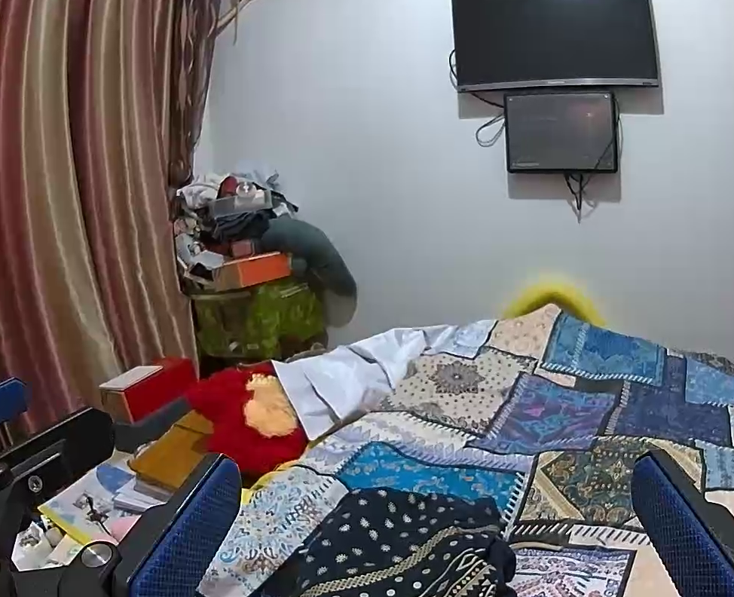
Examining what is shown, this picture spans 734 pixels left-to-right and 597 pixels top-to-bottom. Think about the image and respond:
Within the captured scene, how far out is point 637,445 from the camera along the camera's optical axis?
1.781ft

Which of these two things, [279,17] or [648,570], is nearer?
[648,570]

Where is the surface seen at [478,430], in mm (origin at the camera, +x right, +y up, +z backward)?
(185, -224, -744)

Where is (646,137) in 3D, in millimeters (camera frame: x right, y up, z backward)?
(971, 591, -1354)

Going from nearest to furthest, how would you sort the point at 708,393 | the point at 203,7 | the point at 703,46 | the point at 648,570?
the point at 648,570, the point at 708,393, the point at 703,46, the point at 203,7

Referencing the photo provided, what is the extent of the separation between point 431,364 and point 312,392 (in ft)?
0.824

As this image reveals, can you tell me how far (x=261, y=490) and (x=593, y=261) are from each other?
1441mm

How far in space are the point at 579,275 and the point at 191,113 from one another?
197.9cm

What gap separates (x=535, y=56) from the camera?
1428 mm

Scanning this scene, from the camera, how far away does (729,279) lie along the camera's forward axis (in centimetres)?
130.2

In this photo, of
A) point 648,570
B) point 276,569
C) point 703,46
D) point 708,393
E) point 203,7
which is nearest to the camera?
point 648,570

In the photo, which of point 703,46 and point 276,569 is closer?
point 276,569

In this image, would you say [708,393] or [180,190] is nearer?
[708,393]

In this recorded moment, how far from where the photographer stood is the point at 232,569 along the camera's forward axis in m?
0.453

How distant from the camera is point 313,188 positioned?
2.073m

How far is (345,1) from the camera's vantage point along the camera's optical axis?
1.800 m

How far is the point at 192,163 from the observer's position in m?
2.205

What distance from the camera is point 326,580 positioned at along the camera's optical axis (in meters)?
0.394

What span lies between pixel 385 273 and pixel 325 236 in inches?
11.98

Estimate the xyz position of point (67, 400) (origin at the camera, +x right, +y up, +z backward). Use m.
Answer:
(-1.145, -0.360, -1.449)

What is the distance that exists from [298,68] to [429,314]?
1.302m

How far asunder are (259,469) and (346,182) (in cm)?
148.9

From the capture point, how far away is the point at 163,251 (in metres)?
1.891
